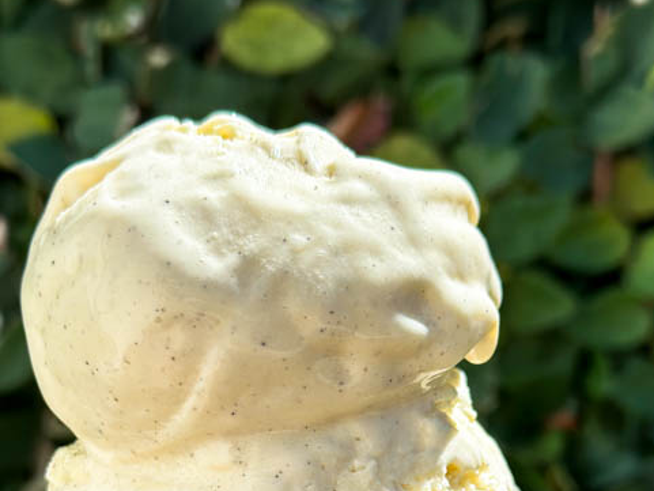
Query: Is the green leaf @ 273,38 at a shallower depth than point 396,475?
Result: no
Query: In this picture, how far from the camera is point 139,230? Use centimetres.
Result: Its depth is about 41.3 centimetres.
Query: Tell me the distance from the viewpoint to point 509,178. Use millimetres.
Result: The camera is 599 millimetres from point 509,178.
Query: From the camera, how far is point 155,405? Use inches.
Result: Roughly 16.7 inches.
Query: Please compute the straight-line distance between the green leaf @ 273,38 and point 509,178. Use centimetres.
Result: ~10.7 centimetres
